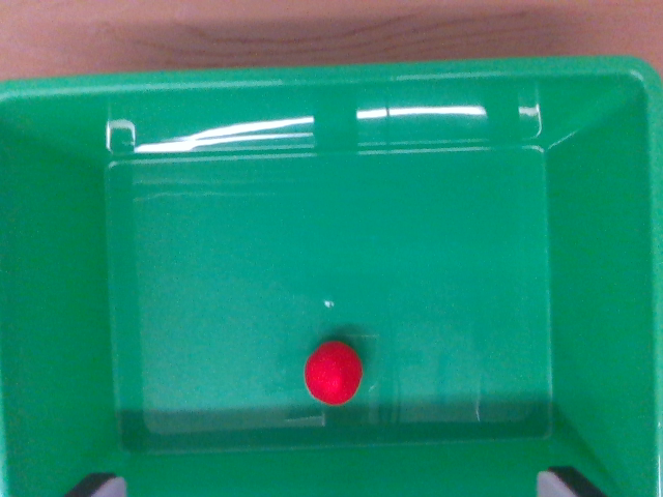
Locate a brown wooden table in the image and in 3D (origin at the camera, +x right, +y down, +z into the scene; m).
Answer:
[311, 36], at (-0.013, -0.113, 0.330)

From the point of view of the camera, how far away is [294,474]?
1.050 feet

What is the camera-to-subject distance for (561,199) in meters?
0.31

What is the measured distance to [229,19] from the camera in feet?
1.08

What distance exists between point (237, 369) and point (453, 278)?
0.12 m

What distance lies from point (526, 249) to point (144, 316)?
0.659 ft

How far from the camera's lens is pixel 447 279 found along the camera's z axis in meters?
0.33

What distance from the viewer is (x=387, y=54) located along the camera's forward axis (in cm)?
32.9

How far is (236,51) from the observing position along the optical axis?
33.0 centimetres

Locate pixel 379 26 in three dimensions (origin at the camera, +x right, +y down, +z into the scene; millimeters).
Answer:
(23, -118, 328)

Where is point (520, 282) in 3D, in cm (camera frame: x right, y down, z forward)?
(9.5, 1.4, 32.6)

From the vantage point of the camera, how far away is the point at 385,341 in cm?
32.9

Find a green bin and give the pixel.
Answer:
[62, 311]

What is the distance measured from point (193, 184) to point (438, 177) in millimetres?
126

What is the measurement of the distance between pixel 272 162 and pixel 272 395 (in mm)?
121

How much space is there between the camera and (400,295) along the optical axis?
32.8 centimetres
